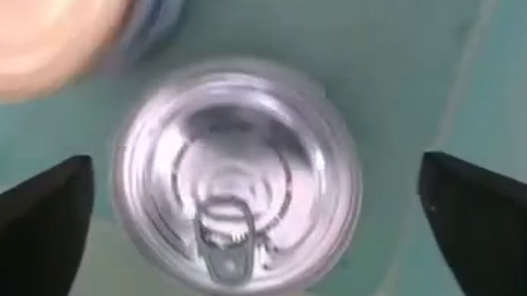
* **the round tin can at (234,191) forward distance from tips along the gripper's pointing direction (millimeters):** 56
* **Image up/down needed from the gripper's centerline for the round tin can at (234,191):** down
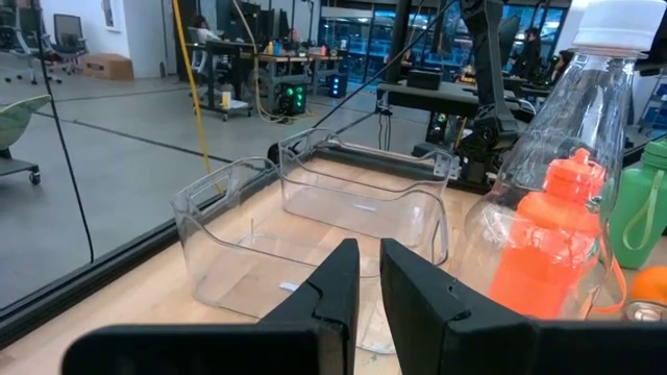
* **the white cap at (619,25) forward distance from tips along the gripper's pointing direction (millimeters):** 73
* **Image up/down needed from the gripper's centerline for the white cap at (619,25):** up
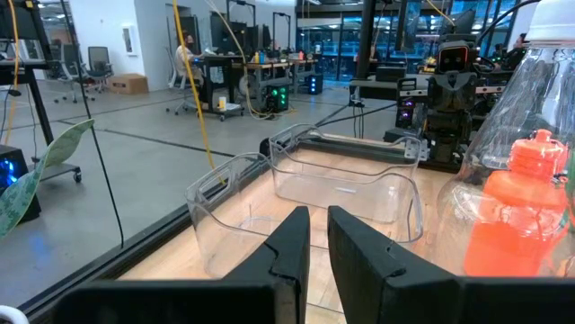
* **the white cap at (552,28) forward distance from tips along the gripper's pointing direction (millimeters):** 69
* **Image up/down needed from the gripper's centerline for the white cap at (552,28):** up
